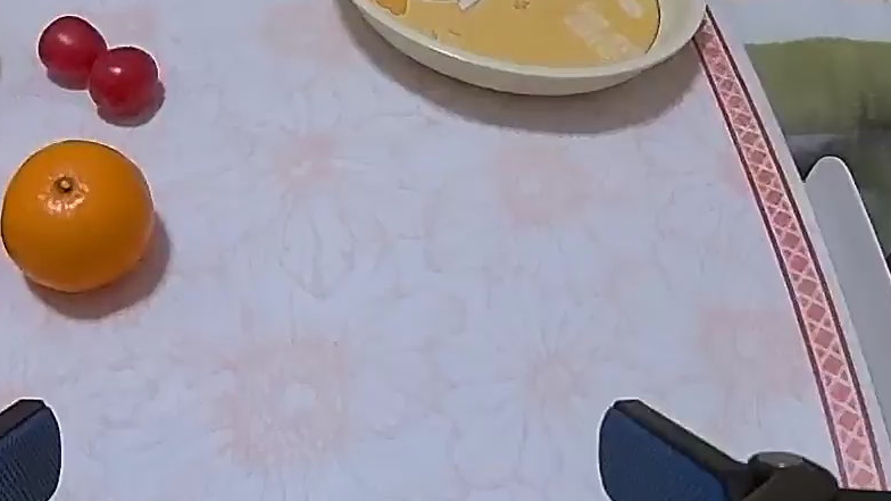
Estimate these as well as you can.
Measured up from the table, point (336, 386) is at 0mm.
